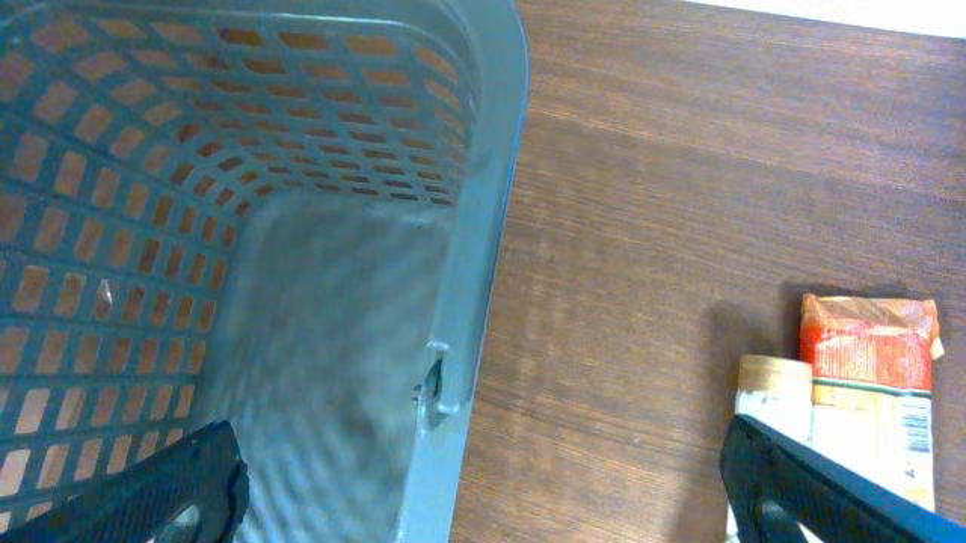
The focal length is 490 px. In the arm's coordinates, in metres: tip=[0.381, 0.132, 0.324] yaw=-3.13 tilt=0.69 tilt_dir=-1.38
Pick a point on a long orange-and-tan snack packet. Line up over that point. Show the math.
Long orange-and-tan snack packet: pixel (865, 376)
Spot straight below the gripper: (539, 398)
Offset right in the image ~ 0.239 m
Offset up in the image ~ 0.018 m
Image right, in the arm's axes = (cos(yaw), sin(yaw)) = (cos(-3.13), sin(-3.13)) = (-1.000, -0.012)
Image up, in the arm's axes = (-sin(yaw), cos(yaw)) = (0.012, -1.000)
Move = offset right * image right + offset up * image up = 0.239 * (-1.000, -0.012) + 0.018 * (0.012, -1.000) = (-0.239, -0.021) m
New position = tip + move = (0.381, 0.132) + (-0.239, -0.021) = (0.142, 0.111) m
Distance to move = sqrt((-0.239)**2 + (-0.021)**2) = 0.240 m
Lined up already (within 0.02 m)? 0.240 >= 0.02, so no
